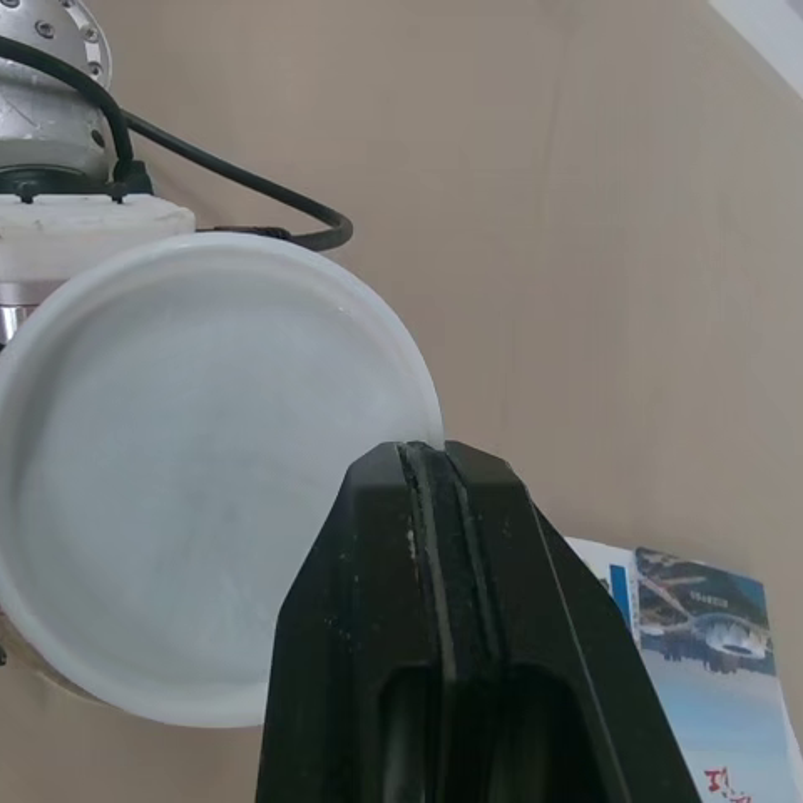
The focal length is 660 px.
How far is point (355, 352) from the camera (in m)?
0.103
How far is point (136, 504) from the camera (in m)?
0.097
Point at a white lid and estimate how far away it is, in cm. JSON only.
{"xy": [176, 417], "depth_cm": 9.9}
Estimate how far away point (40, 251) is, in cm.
14.1
